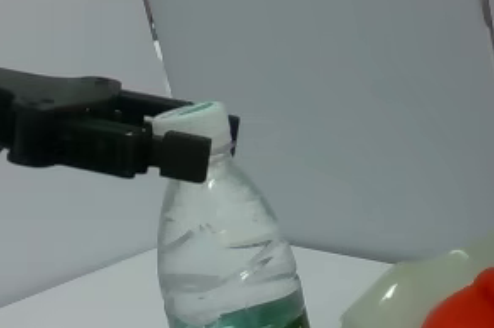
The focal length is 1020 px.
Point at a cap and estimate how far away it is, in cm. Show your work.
Pixel: (207, 117)
Opposite edges: (153, 125), (229, 125)
Size in pixels = 229 - 153 = 76 px
Real size: about 3.2 cm
Depth = focal length * real size / size in pixels = 1020 * 3.2 / 76 = 42.9 cm
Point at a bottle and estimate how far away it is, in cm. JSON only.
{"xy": [227, 264], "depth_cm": 42.2}
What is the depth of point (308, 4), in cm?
74.6
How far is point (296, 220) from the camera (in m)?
0.841
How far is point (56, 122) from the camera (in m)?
0.421
